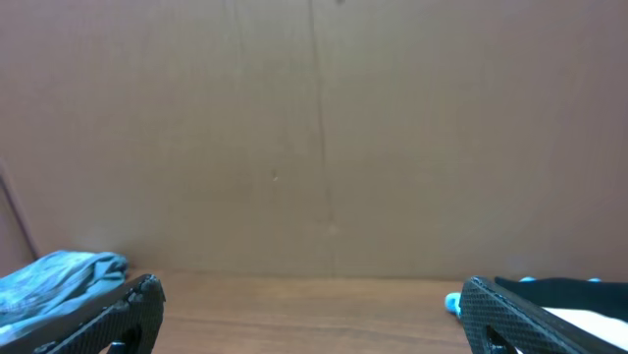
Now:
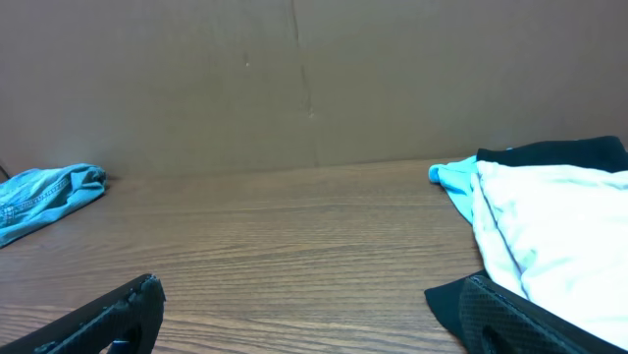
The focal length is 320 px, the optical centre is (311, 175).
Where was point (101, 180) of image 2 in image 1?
[122, 270]
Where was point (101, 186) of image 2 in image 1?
[122, 276]
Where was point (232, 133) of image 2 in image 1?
[254, 237]
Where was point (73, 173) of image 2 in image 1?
[98, 263]
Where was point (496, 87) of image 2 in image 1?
[509, 219]
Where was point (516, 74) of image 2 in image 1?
[528, 209]
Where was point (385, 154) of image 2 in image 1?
[401, 272]
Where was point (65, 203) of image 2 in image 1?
[84, 292]
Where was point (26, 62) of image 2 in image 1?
[81, 159]
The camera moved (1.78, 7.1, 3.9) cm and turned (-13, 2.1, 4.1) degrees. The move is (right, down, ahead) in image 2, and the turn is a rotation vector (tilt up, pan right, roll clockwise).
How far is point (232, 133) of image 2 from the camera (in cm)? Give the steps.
In image 1: (254, 237)
Lens distortion: small
Without the rotation = (254, 237) rotated by (13, -2.1, -4.1) degrees = (245, 168)
Shift in y = 168 - 133 = 35 px
Pixels from centre = 168 - 175 = -7 px
Depth = (focal length * move down - pixels from centre * move ahead) / shift = (320 * 7.1 - (-7) * 3.9) / 35 = (2272 - (-27.3)) / 35 = 2299.3 / 35 = 65.7 cm
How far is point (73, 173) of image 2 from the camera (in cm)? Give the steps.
In image 1: (98, 263)
Lens distortion: small
Without the rotation = (98, 263) rotated by (13, -2.1, -4.1) degrees = (94, 205)
Shift in y = 205 - 173 = 32 px
Pixels from centre = 205 - 175 = 30 px
Depth = (focal length * move down - pixels from centre * move ahead) / shift = (320 * 7.1 - 30 * 3.9) / 32 = (2272 - 117) / 32 = 2155 / 32 = 67.3 cm
